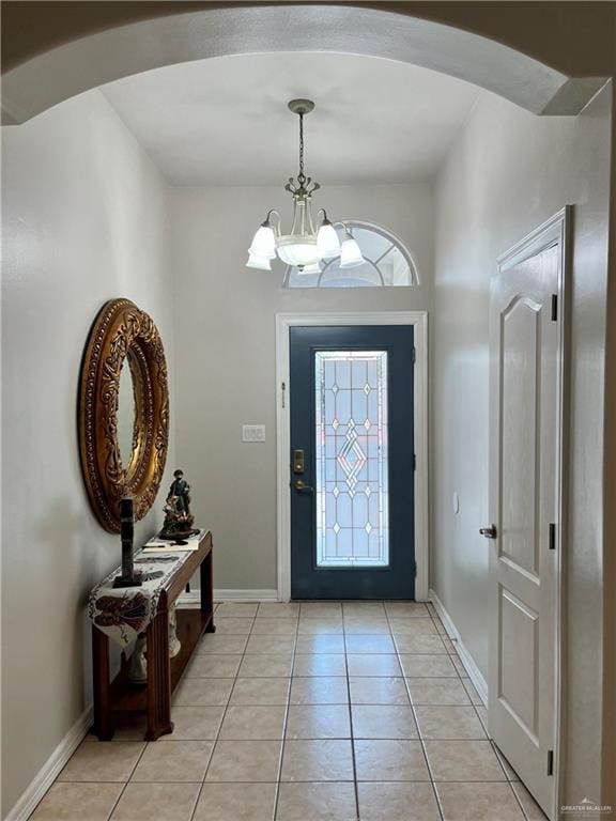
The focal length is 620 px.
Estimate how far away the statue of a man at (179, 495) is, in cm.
367.8
